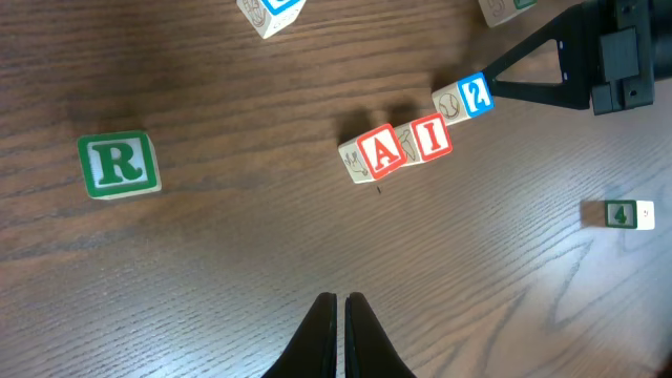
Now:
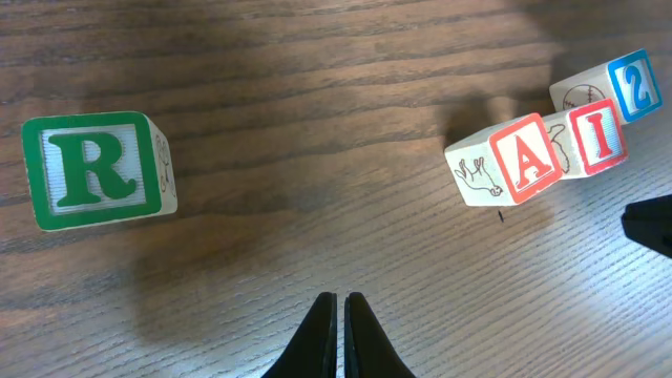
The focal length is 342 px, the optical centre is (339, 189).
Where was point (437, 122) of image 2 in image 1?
[333, 129]
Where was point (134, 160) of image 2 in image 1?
[140, 157]
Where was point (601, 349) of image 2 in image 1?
[452, 276]
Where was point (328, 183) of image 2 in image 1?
[259, 170]
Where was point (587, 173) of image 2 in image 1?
[424, 160]
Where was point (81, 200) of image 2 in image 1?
[111, 180]
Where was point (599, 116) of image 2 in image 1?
[431, 124]
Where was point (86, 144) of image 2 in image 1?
[113, 149]
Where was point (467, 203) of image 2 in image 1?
[354, 181]
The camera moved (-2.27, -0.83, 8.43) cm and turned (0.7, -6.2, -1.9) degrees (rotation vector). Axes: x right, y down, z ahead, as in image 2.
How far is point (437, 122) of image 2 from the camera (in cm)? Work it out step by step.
Match in image 1: (333, 129)
Lens distortion: small
Corrected for the turn = (333, 129) rotated by (-0.7, 6.2, 1.9) degrees = (372, 134)
Parallax in x = 372 - 437 = -65 px
Pixels from centre = 372 - 339 = 33 px
Depth = (focal length * move right - pixels from centre * move ahead) / parallax = (342 * (-2.27) - 33 * 8.43) / (-65) = (-776.34 - 278.19) / (-65) = -1054.53 / (-65) = 16.2 cm
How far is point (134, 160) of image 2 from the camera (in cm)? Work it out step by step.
Match in image 1: (140, 157)
Lens distortion: small
Corrected for the turn = (140, 157) rotated by (-0.7, 6.2, 1.9) degrees = (188, 157)
Parallax in x = 188 - 134 = 54 px
Pixels from centre = 188 - 339 = -151 px
Depth = (focal length * move right - pixels from centre * move ahead) / parallax = (342 * (-2.27) - (-151) * 8.43) / 54 = (-776.34 - (-1272.93)) / 54 = 496.59 / 54 = 9.2 cm
